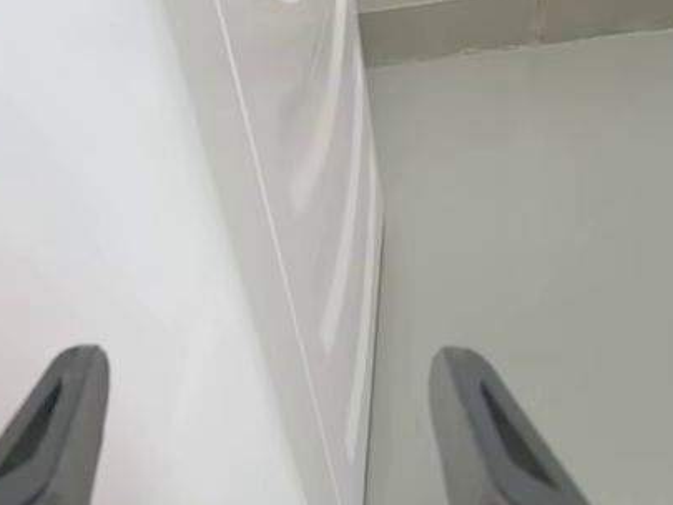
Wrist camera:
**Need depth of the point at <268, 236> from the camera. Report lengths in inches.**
About 13.2 in.

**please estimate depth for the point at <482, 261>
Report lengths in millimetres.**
That's 751 mm.

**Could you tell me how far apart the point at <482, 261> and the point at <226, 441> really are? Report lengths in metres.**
My estimate is 0.448 m.

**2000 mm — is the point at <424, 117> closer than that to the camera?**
yes

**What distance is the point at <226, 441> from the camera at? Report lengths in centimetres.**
I'd say 34.5 cm.

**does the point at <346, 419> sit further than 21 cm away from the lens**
yes

